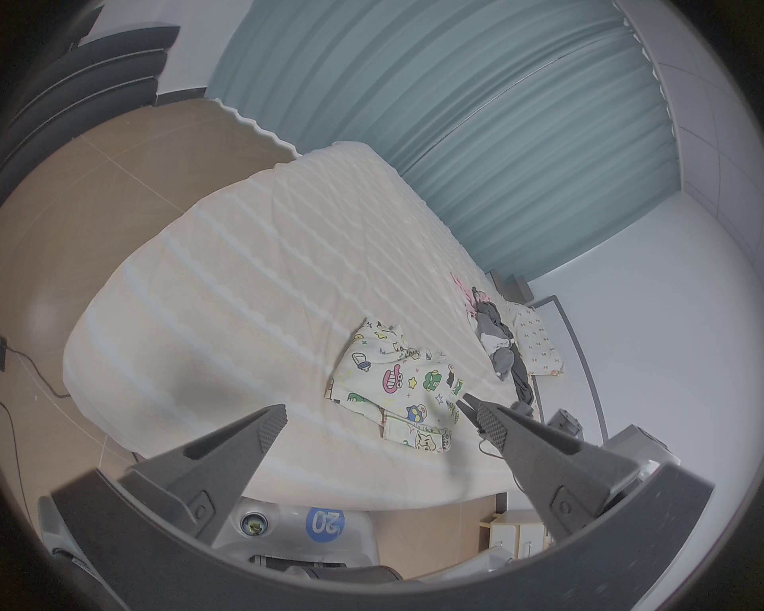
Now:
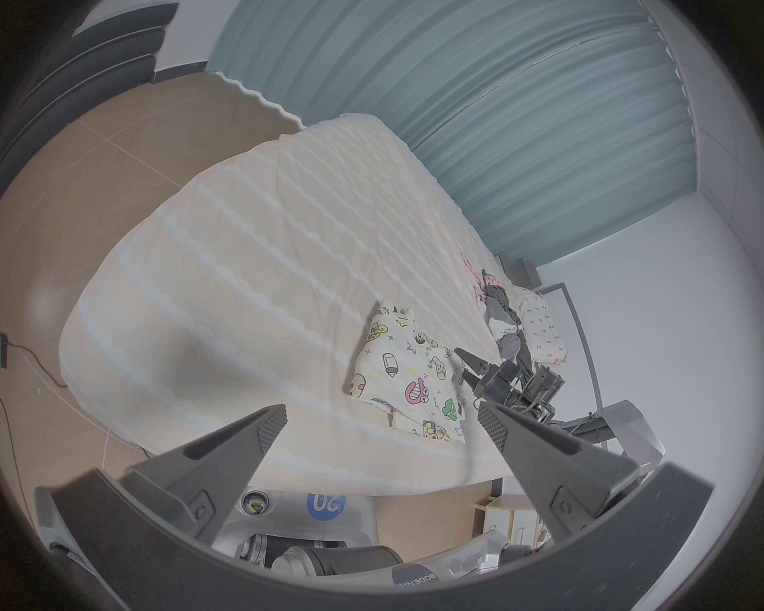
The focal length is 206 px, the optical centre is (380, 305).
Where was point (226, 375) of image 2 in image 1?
[224, 385]
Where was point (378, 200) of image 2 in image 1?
[368, 224]
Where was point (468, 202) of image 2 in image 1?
[458, 222]
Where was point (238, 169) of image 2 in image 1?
[236, 196]
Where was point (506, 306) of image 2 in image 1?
[498, 321]
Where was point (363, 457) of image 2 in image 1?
[355, 468]
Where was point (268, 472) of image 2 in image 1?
[263, 481]
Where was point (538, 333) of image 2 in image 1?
[533, 346]
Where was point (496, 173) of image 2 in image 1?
[482, 193]
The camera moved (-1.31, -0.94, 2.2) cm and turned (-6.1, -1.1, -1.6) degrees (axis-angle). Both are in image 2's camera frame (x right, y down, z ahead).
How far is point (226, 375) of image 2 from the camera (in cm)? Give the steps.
In image 1: (224, 385)
Lens distortion: too large to triangulate
Depth ≈ 18.6 cm
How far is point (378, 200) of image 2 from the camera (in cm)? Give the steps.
In image 1: (368, 224)
Lens distortion: small
Corrected for the turn = (368, 224) rotated by (6.1, 1.1, 1.6) degrees = (374, 197)
Parallax in x = 374 − 378 = -4 px, too small to triangulate
Depth ≈ 54.3 cm
